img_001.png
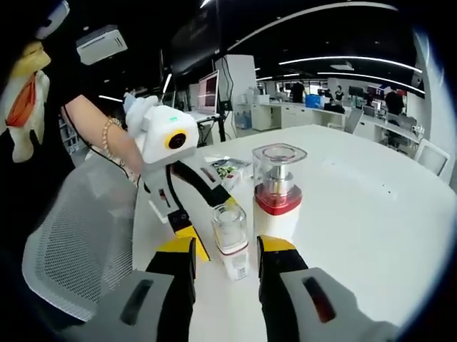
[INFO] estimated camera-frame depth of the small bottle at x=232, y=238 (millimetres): 124
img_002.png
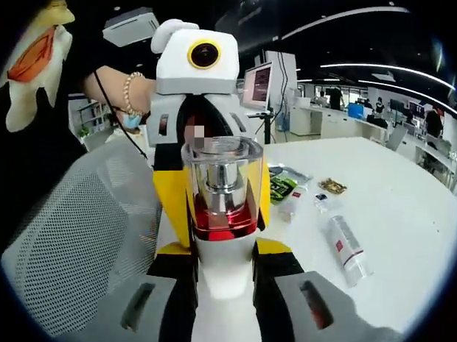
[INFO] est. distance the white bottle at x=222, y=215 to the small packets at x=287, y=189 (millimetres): 294
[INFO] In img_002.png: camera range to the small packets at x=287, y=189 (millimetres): 332
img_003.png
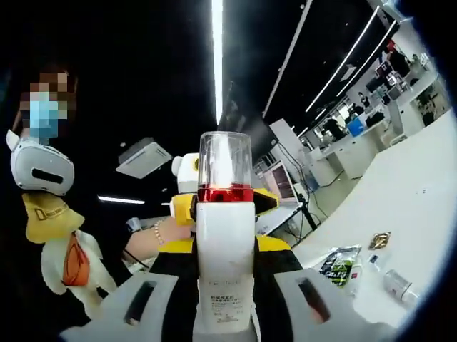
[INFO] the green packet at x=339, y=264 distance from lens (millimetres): 269
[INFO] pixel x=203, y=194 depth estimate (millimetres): 99
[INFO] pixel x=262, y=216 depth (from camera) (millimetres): 901
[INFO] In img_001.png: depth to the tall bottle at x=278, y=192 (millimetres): 118
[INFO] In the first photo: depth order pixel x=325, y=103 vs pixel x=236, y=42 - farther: pixel x=236, y=42
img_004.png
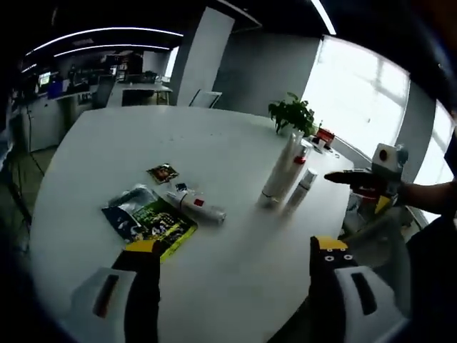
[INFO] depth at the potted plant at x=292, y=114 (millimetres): 945
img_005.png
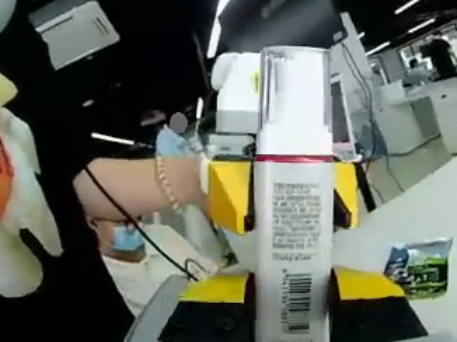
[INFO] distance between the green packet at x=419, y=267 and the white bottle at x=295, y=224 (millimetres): 425
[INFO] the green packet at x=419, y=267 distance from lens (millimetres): 387
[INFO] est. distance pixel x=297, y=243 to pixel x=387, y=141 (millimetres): 4075
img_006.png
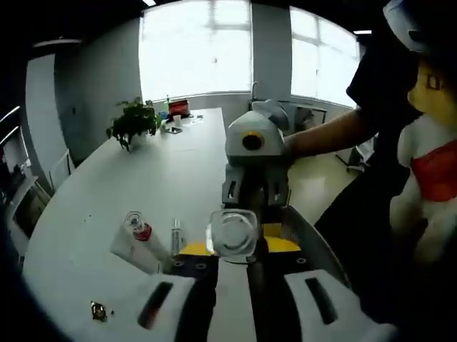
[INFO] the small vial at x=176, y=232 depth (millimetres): 354
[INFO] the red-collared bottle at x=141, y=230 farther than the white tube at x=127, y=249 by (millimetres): 51
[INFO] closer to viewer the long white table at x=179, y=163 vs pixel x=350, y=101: long white table at x=179, y=163
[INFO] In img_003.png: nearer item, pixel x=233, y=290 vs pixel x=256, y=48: pixel x=233, y=290
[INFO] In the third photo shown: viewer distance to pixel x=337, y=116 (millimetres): 4281
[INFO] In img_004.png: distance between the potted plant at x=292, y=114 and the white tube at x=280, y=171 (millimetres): 830
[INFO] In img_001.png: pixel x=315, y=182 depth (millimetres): 342
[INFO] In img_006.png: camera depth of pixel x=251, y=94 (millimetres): 2100
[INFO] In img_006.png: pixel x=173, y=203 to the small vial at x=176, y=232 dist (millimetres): 148
